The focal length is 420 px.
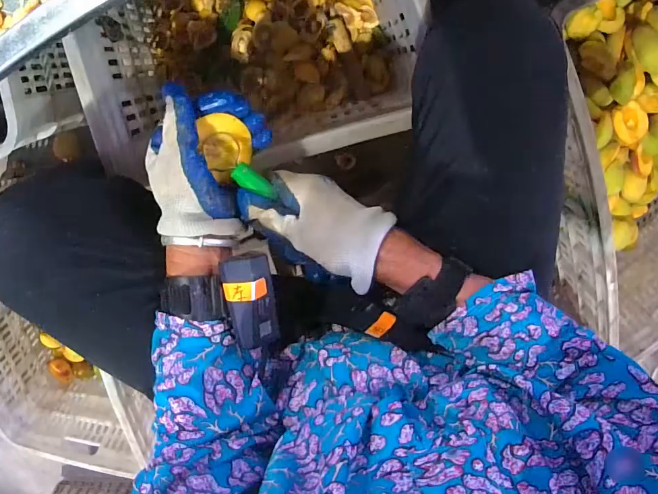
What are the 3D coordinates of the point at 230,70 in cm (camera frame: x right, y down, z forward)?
(-12.8, -23.7, 51.1)

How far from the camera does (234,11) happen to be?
19.22 inches

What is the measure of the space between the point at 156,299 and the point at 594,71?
591 mm

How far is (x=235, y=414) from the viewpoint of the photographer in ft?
0.947

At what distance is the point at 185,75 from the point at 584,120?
1.701 feet

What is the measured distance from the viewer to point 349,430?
0.240 m

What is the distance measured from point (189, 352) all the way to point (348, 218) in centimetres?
15.5

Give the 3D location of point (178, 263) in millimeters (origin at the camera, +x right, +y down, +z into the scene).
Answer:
(-115, 14, 305)

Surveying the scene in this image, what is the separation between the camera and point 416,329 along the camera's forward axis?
1.055 ft

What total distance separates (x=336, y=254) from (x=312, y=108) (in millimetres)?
295

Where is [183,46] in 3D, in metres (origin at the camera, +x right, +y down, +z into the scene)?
(-0.203, -0.288, 0.519)

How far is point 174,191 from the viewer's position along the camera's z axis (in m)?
0.291

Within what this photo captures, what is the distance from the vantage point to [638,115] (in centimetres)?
47.7

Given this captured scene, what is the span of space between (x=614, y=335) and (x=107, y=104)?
2.348 feet

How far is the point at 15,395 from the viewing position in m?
0.647

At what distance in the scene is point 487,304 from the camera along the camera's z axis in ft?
0.933

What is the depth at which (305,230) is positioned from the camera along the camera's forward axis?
0.981ft
